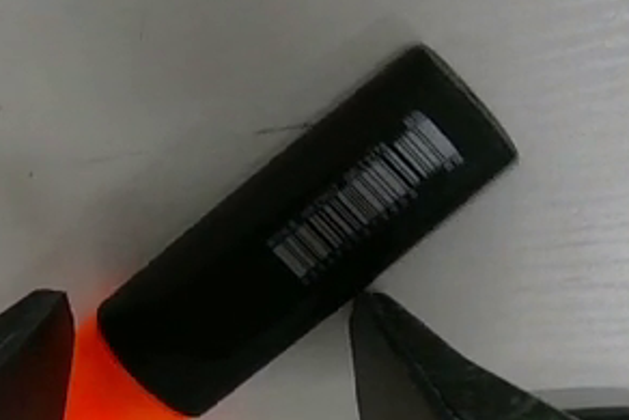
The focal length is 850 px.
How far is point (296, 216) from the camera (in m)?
0.132
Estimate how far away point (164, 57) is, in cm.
13.8
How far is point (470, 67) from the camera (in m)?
0.127
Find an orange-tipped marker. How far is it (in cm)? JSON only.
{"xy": [410, 145], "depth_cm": 12.5}
